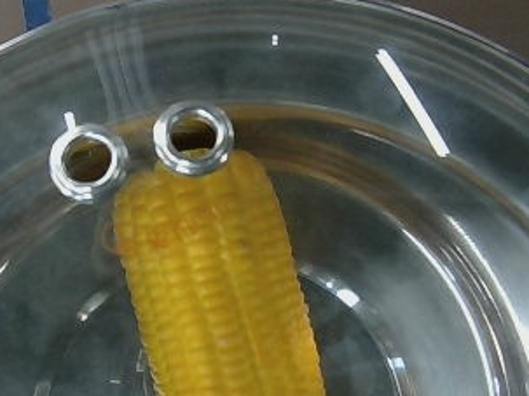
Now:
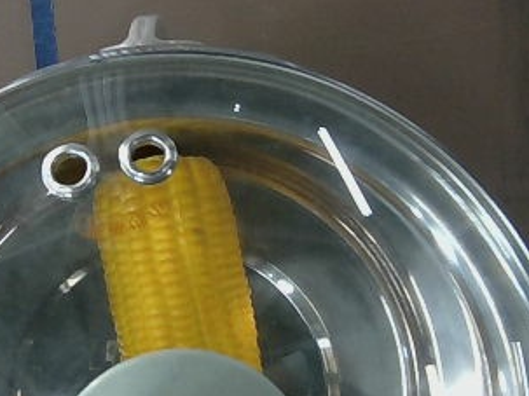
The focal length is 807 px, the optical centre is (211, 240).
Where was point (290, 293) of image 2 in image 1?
[354, 305]
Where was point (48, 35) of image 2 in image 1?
[42, 17]
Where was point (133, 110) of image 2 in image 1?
[161, 101]
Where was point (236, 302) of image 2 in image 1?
[294, 325]
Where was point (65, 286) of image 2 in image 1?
[83, 313]
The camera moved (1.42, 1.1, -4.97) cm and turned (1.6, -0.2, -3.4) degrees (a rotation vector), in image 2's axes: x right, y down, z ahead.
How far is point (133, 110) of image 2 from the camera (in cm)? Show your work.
Match in image 1: (161, 101)
Lens distortion: small
With the camera's turn undone = (161, 101) rotated by (-1.6, 0.2, 3.4) degrees = (172, 121)
Disparity in x = 172 - 133 = 39 px
Pixels from centre = 172 - 211 = -39 px
Depth = (focal length · move right - pixels from centre · move ahead) / disparity = (807 · 1.42 - (-39) · (-4.97)) / 39 = (1145.94 - 193.83) / 39 = 952.11 / 39 = 24.4 cm
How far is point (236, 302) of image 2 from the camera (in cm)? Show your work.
Match in image 1: (294, 325)
Lens distortion: small
With the camera's turn undone = (294, 325) rotated by (-1.6, 0.2, 3.4) degrees = (291, 353)
Disparity in x = 291 - 236 = 55 px
Pixels from centre = 291 - 211 = 80 px
Depth = (focal length · move right - pixels from centre · move ahead) / disparity = (807 · 1.42 - 80 · (-4.97)) / 55 = (1145.94 - (-397.6)) / 55 = 1543.54 / 55 = 28.1 cm
